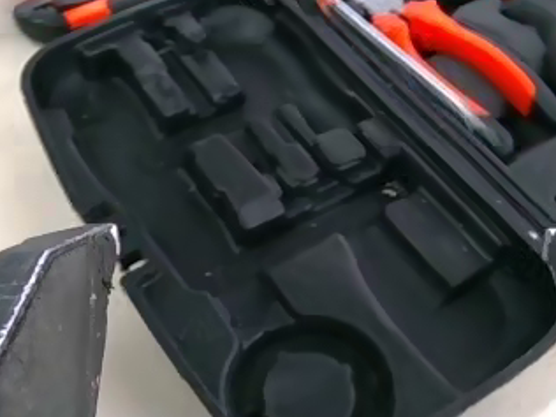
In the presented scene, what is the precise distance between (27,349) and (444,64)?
30.4 cm

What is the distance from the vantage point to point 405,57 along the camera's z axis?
1.071 feet

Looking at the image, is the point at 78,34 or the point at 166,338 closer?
the point at 166,338

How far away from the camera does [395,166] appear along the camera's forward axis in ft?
0.996

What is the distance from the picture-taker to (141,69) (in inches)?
13.02

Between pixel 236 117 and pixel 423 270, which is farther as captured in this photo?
pixel 236 117

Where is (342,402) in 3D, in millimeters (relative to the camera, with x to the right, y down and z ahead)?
(22, 67, 238)

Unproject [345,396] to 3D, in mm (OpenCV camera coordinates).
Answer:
(24, 65, 239)

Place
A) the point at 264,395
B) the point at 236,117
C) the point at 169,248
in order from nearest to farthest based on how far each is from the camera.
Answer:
the point at 264,395
the point at 169,248
the point at 236,117

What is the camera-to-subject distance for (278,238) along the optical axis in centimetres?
28.6

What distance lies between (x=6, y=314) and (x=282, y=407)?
0.182m

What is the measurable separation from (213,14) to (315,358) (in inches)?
7.73

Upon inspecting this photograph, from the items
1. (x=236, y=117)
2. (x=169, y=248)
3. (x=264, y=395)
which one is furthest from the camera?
(x=236, y=117)

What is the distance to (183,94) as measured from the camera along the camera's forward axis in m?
0.330

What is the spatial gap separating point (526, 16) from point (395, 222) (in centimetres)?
14.6

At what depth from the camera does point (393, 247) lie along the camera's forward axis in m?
0.279

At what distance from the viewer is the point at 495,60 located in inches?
12.92

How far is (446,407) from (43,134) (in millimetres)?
196

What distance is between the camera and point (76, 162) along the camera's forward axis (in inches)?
11.56

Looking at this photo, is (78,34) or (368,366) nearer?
(368,366)

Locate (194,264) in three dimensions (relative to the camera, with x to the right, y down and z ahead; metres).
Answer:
(-0.033, 0.023, 0.277)

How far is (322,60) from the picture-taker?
1.098 feet

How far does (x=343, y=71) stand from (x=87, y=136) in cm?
12.2
